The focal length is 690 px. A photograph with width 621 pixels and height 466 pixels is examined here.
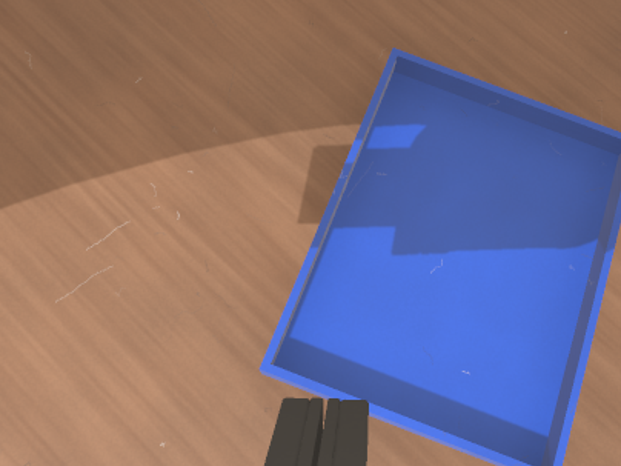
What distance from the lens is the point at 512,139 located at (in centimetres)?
22.3

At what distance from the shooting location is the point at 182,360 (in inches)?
8.06

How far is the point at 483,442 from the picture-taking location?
196mm

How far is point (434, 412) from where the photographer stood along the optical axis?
19.8cm

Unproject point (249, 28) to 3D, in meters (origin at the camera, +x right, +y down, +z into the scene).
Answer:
(-0.021, -0.070, 0.236)

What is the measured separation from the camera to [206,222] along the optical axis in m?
0.22

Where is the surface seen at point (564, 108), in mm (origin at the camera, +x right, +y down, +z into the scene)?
(88, -43, 230)

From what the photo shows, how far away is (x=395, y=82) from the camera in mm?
228

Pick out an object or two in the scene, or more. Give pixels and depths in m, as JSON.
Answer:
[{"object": "tray", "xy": [460, 266], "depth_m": 0.210}]

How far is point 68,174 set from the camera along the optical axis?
22.0cm

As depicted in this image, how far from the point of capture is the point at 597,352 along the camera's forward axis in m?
0.21
